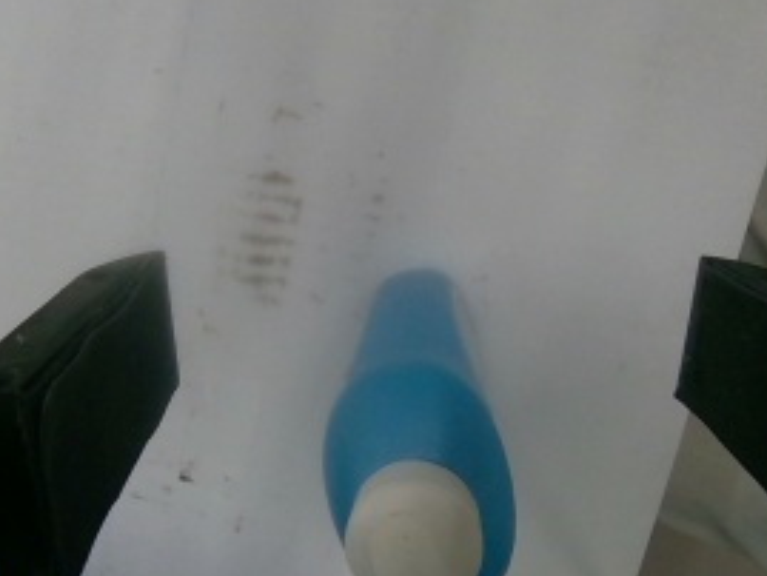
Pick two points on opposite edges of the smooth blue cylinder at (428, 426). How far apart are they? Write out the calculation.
Actual size ≈ 4.6 cm
Endpoints: (329, 426), (494, 426)
Apparent size = 494 - 329 = 165 px
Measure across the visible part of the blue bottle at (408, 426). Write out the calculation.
Actual size ≈ 4.6 cm
Endpoints: (329, 426), (494, 426)
Apparent size = 494 - 329 = 165 px
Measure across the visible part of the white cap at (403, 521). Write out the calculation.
Actual size ≈ 3.1 cm
Endpoints: (349, 521), (480, 521)
Apparent size = 480 - 349 = 131 px
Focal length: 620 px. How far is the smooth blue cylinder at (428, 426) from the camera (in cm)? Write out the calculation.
Distance from the camera = focal length * actual size / apparent size = 620 * 4.6 / 165 = 17.3 cm
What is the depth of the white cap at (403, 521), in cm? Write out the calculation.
Distance from the camera = focal length * actual size / apparent size = 620 * 3.1 / 131 = 14.7 cm
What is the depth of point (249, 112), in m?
0.325
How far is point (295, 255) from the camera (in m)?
0.332
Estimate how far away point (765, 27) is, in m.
0.294
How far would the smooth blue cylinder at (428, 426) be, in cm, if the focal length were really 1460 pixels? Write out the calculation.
Distance from the camera = focal length * actual size / apparent size = 1460 * 4.6 / 165 = 40.7 cm
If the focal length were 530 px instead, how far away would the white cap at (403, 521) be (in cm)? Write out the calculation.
Distance from the camera = focal length * actual size / apparent size = 530 * 3.1 / 131 = 12.5 cm
